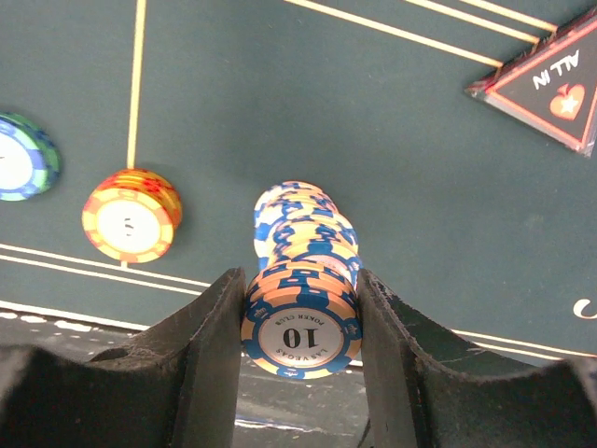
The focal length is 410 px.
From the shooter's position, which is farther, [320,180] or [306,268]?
[320,180]

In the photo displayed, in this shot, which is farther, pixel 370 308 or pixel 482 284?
pixel 482 284

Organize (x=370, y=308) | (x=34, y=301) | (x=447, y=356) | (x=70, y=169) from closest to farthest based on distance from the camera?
(x=447, y=356) < (x=370, y=308) < (x=70, y=169) < (x=34, y=301)

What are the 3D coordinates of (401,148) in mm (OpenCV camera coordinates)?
(50, -36, 194)

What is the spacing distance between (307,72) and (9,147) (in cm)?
13.5

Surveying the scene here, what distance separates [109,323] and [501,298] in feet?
0.778

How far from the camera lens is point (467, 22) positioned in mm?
167

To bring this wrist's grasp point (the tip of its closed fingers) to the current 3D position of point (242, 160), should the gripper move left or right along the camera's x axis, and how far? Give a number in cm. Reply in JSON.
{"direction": "left", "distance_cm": 2.7}

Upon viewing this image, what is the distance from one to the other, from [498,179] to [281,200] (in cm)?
11.1

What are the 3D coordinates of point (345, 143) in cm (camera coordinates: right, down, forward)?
(2.2, -3.8, 19.2)

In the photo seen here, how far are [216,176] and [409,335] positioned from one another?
14.1cm

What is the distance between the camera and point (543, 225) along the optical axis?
21.7cm

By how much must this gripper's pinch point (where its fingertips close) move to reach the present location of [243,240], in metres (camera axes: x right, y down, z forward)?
(-0.030, -0.019, 0.070)

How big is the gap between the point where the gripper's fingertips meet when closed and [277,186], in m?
0.071

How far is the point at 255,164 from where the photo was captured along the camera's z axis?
0.196m

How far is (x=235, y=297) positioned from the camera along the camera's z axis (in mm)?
114

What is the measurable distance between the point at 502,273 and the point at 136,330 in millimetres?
221

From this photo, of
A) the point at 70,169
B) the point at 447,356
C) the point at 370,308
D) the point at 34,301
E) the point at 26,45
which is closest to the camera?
the point at 447,356

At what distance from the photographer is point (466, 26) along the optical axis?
0.168m

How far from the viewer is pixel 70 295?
0.233m

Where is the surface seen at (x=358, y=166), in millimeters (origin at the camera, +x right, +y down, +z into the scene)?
(29, -28, 198)

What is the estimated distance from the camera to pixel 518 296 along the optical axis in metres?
0.241

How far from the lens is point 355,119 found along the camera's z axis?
7.35 inches

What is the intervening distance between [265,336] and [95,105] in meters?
0.148

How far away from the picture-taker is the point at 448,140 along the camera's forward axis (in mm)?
192

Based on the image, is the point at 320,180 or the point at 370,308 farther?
the point at 320,180

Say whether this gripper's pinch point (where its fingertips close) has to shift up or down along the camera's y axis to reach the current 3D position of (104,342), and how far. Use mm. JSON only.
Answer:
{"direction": "down", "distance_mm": 45}
